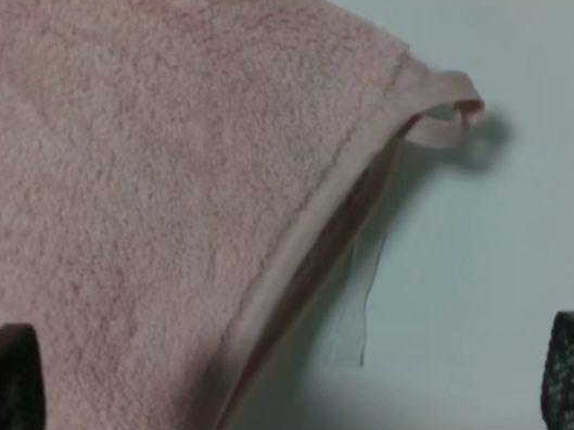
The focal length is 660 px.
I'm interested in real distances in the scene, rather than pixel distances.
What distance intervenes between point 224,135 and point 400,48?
0.048 m

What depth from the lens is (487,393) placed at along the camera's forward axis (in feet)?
0.617

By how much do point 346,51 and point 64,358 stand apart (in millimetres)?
105

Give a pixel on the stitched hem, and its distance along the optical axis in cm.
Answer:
[302, 230], 16.1 cm

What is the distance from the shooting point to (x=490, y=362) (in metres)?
0.188

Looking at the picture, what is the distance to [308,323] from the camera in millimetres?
189

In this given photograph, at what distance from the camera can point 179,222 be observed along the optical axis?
0.552 feet

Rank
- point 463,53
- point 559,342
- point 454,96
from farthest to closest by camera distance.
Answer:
point 463,53 → point 454,96 → point 559,342

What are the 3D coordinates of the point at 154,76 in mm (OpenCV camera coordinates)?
(-34, -35, 168)

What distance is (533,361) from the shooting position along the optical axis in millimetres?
187

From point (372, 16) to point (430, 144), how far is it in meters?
0.046

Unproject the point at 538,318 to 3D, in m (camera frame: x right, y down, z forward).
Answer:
(0.069, 0.029, 0.187)

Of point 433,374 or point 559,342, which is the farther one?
point 433,374

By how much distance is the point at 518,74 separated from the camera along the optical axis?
0.605 feet

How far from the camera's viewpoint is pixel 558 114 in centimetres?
18.4

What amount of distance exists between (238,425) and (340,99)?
0.318ft

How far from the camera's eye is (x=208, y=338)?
6.55 inches

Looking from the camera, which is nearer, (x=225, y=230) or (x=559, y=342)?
(x=559, y=342)
